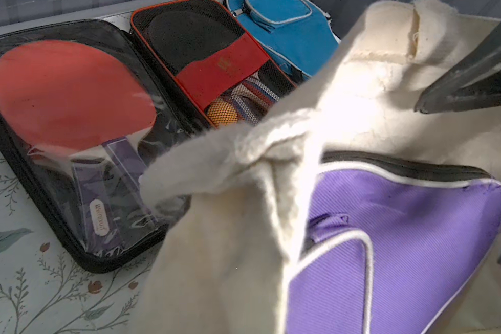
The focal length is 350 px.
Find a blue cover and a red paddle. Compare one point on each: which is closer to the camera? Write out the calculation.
Blue cover: pixel (279, 17), depth ≈ 58.7 cm
Red paddle: pixel (71, 100), depth ≈ 36.3 cm
Comparison: 36.3 < 58.7
Answer: red paddle
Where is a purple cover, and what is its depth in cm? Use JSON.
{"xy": [430, 226], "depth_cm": 18.8}
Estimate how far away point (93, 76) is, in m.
0.39
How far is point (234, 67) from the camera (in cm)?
47.8
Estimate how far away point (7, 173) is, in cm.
32.5
